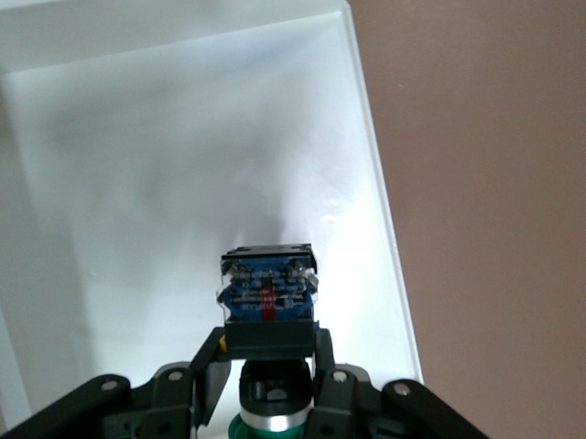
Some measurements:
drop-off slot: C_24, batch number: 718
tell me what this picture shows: a black gripper and a small device with blue electronics are seen over a white tray, with a plain brown surface beside it.
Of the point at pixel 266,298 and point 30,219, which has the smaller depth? The point at pixel 266,298
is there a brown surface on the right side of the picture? yes, there is
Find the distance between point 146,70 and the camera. 0.215 m
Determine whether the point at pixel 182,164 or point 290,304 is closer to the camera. Point 290,304
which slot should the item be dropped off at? it should go to slot C_24.
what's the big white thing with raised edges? it looks like a white plastic tray or bin.
